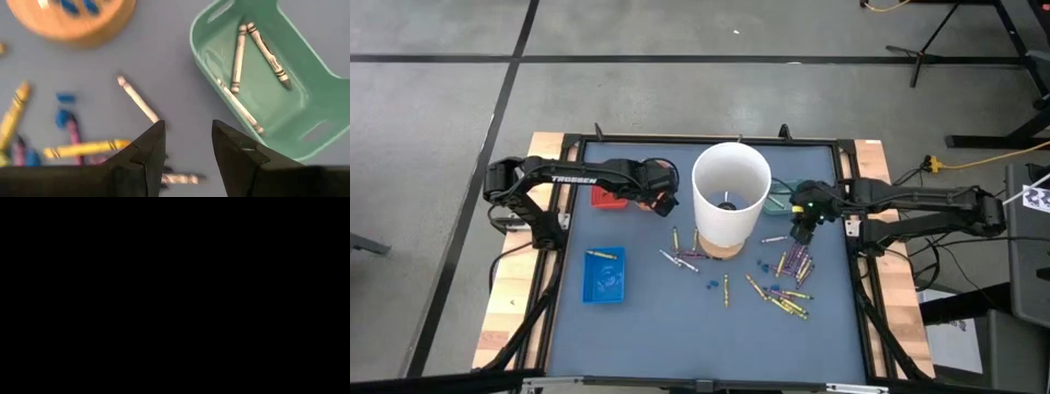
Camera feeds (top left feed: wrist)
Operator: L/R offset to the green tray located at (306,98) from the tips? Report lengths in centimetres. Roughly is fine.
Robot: The left-right offset of the green tray located at (306,98) with respect to the end effector is 14 centimetres to the right.
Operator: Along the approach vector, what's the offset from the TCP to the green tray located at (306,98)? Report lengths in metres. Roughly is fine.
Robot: Looking down the gripper's axis, the fingertips are behind the green tray located at (306,98) by 0.10 metres.
